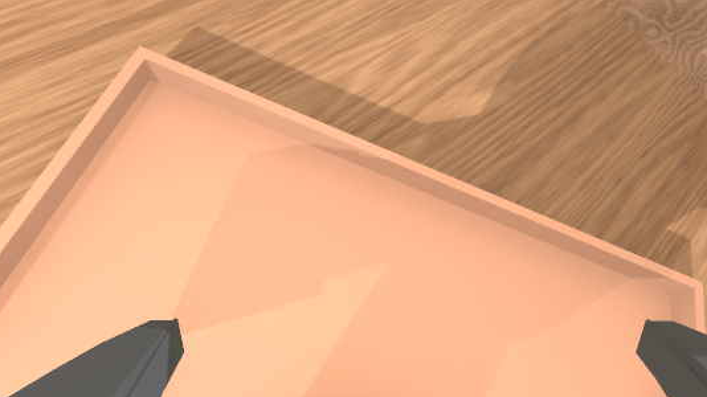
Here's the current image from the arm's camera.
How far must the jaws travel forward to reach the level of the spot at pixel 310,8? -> 10.3 centimeters
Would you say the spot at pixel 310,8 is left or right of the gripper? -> left
